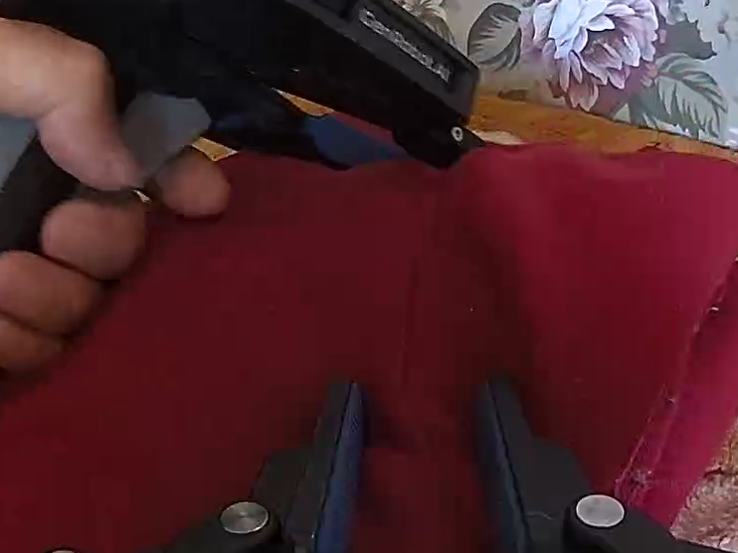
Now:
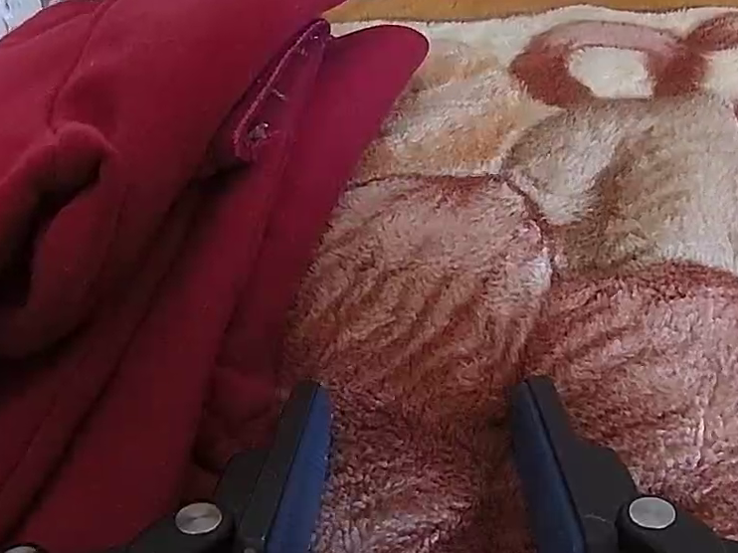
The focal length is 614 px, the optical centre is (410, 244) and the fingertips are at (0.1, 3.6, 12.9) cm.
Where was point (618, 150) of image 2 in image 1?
out of view
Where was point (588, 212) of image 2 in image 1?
out of view
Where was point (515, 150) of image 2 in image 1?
out of view
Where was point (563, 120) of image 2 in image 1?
out of view
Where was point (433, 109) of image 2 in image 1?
out of view
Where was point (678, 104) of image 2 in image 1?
out of view
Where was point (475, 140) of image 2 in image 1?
out of view
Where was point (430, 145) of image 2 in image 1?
out of view
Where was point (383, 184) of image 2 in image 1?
[728, 485]
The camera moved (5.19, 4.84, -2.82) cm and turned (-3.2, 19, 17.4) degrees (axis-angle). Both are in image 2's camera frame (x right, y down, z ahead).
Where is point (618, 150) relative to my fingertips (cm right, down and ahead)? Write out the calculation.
In image 1: out of view, so can't triangulate
Depth: about 17.1 cm
Right of the camera: about 6.1 cm
Down from the camera: about -2.7 cm
Offset = (right, down, depth) - fingertips = (6.1, -2.7, 17.1) - (0.1, 3.6, 12.9) = (6.0, -6.3, 4.2) cm
Between the fingers? no
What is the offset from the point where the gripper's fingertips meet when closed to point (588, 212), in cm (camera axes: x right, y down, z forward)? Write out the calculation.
In image 1: out of view, so can't triangulate
Depth: about 15.4 cm
Right of the camera = (x - centre x) * depth / focal length = (588 - 410) * 15.4 / 614 = 4.5 cm
Down from the camera = (y - centre y) * depth / focal length = (212 - 244) * 15.4 / 614 = -0.8 cm
Offset = (right, down, depth) - fingertips = (4.5, -0.8, 15.4) - (0.1, 3.6, 12.9) = (4.4, -4.4, 2.5) cm
Between the fingers? no
